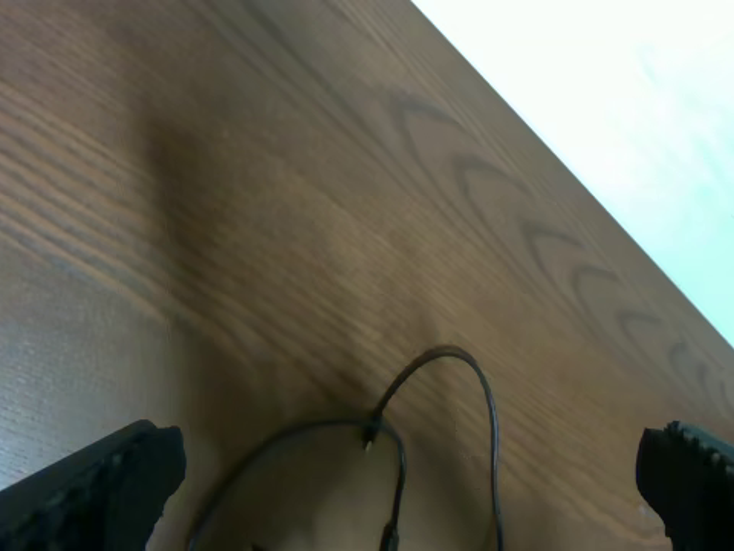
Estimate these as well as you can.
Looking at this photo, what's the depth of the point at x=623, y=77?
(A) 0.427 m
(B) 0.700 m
(A)
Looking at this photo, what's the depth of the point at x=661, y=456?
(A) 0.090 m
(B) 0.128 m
(A)
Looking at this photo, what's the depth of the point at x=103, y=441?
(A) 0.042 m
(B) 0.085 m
(B)
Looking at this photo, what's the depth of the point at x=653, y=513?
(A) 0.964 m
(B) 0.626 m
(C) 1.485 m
(B)
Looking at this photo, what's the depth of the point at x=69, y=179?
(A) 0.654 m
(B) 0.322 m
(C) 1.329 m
(B)
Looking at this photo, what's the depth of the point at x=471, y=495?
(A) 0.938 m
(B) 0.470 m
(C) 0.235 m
(B)
